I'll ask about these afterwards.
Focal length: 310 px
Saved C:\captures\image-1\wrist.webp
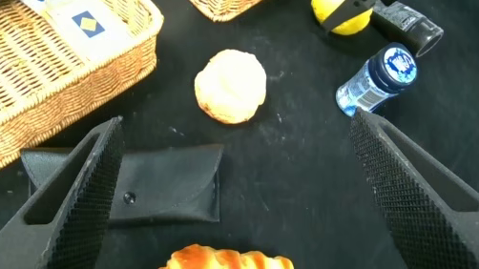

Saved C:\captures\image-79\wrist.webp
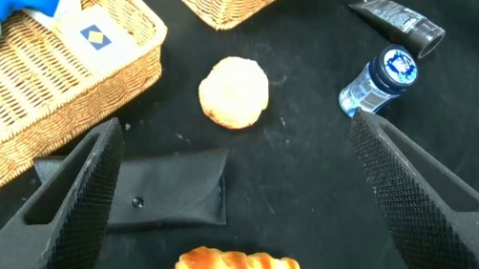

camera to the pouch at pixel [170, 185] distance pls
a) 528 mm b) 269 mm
b) 269 mm
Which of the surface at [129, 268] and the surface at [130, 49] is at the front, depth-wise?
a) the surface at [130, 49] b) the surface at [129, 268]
b) the surface at [129, 268]
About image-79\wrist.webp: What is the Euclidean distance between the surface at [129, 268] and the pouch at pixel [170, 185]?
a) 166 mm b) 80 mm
b) 80 mm
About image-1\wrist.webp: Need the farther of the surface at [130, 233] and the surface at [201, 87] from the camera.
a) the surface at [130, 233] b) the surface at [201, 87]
b) the surface at [201, 87]
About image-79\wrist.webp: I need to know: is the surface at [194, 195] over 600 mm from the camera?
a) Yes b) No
b) No
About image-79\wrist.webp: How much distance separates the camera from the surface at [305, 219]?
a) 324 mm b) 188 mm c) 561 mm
a) 324 mm
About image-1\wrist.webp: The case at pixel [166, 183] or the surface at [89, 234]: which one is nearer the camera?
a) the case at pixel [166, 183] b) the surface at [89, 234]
b) the surface at [89, 234]
